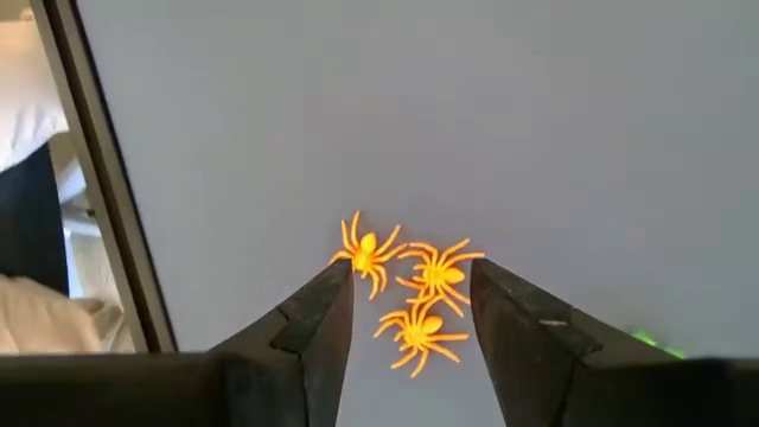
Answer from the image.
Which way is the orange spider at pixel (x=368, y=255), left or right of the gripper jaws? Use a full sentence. The side of the gripper that the orange spider at pixel (x=368, y=255) is on is the left.
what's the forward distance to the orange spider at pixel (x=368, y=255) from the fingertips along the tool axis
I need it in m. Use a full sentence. Along where the gripper points, the separation between its tips and the orange spider at pixel (x=368, y=255) is 0.052 m.
